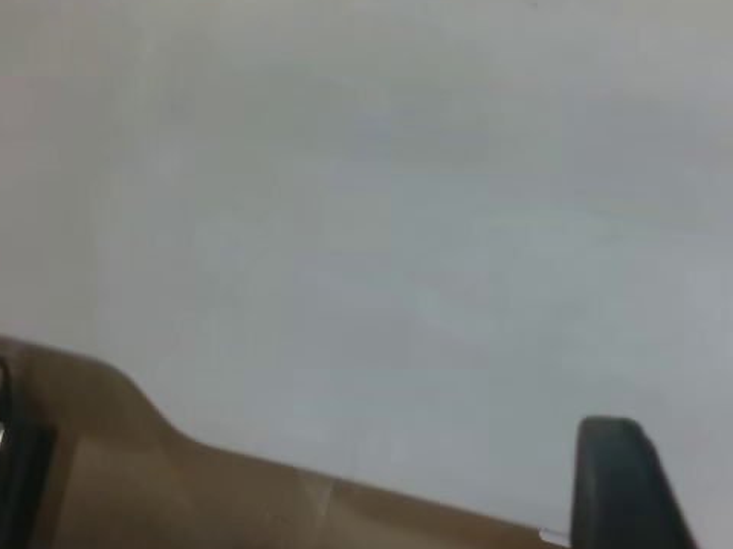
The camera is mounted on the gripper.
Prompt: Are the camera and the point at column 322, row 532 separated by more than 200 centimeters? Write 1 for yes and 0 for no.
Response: 0

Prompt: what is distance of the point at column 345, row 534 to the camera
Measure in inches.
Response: I'd say 54.0 inches.

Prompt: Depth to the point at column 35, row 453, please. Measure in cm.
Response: 142.4 centimeters.

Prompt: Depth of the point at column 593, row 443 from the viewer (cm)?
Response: It's roughly 11.7 centimeters from the lens.

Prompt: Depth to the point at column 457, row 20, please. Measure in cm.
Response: It's about 45.4 centimeters away.

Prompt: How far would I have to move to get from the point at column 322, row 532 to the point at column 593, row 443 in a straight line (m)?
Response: approx 1.312 meters

